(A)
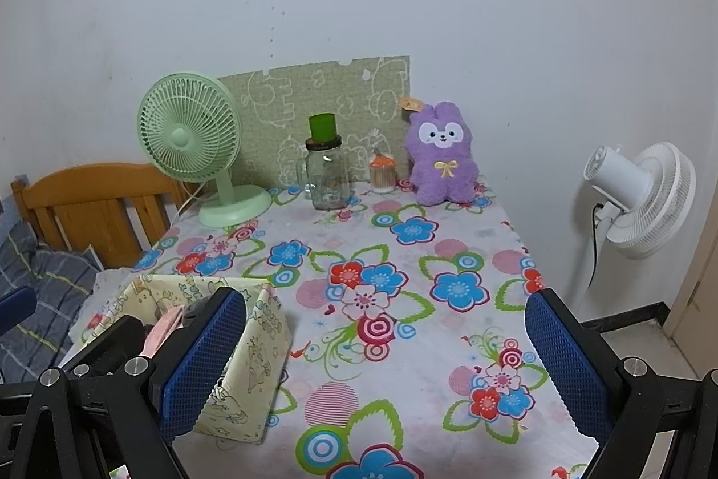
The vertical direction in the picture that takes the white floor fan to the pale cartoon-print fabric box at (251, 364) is down.
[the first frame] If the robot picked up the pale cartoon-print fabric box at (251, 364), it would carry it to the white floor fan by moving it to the right in the frame.
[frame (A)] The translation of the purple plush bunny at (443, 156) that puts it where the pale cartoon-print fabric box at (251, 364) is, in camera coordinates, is 9.2 inches to the left, 8.9 inches down and 15.9 inches back.
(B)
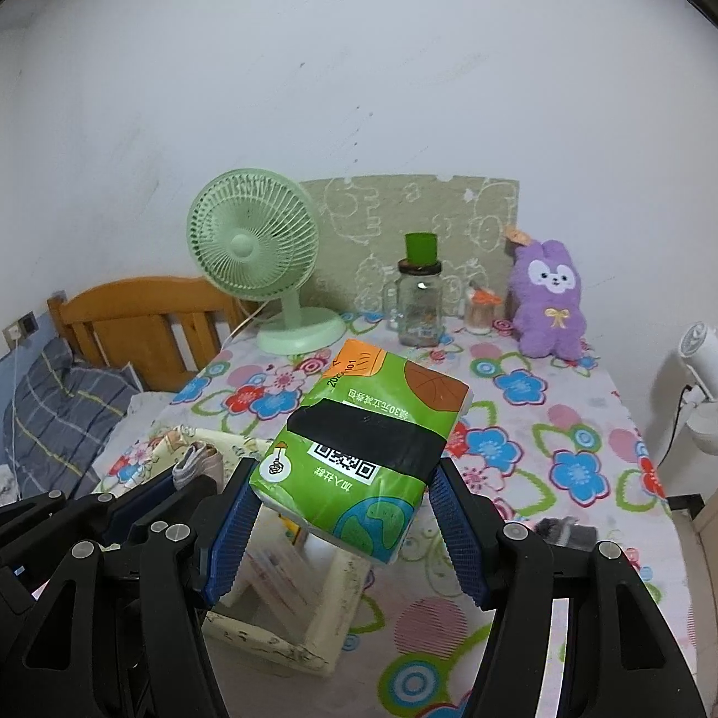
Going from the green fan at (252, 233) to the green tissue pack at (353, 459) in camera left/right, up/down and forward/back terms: 5.2 inches to the right, 8.9 inches down and 12.8 inches back.
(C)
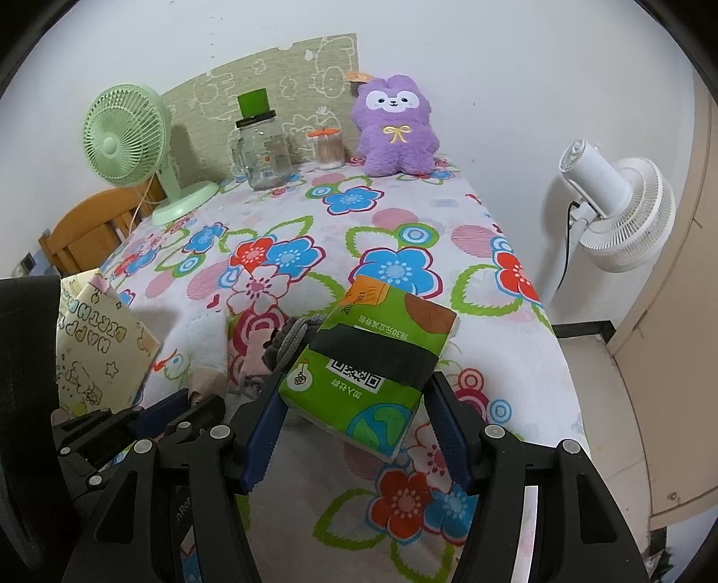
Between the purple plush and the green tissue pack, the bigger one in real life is the purple plush.
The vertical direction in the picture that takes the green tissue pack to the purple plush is up.
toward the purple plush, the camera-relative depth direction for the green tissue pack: farther
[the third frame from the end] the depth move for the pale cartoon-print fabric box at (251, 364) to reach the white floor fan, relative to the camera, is farther
